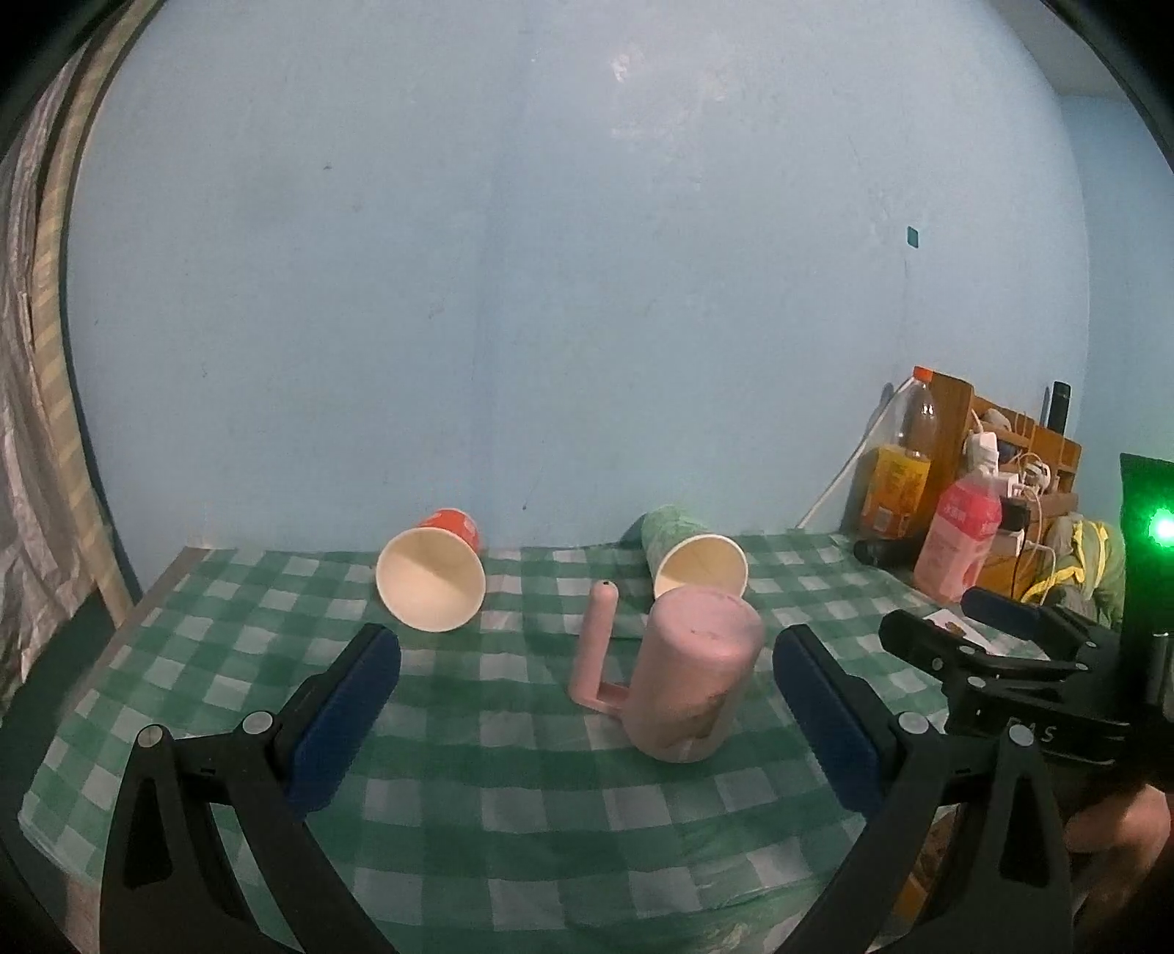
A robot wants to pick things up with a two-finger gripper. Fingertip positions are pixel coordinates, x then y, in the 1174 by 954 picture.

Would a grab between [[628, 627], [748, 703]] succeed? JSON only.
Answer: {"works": true}

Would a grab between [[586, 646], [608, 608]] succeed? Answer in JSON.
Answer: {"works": false, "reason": "off_balance"}

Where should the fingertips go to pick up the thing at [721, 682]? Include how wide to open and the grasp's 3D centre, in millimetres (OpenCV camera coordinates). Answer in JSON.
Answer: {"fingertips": [[639, 622], [748, 700]], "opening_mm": 87, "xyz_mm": [62, 96, 244]}

